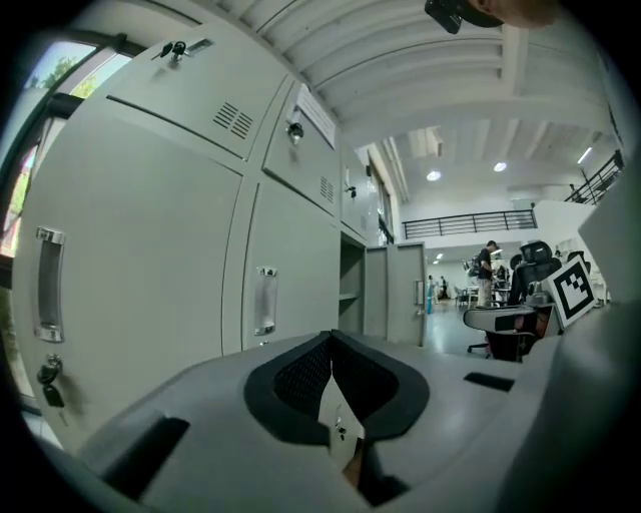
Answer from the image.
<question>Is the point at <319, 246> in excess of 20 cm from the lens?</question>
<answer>Yes.</answer>
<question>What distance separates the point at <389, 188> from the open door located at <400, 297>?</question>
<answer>564.7 cm.</answer>
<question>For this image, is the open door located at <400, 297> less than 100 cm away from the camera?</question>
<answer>Yes.</answer>
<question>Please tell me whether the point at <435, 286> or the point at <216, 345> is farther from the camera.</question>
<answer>The point at <435, 286>.</answer>
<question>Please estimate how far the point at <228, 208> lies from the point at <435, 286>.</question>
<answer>605.6 cm.</answer>
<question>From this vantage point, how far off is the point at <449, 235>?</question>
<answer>464.4 cm.</answer>
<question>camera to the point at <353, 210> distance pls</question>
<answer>56.8 cm.</answer>
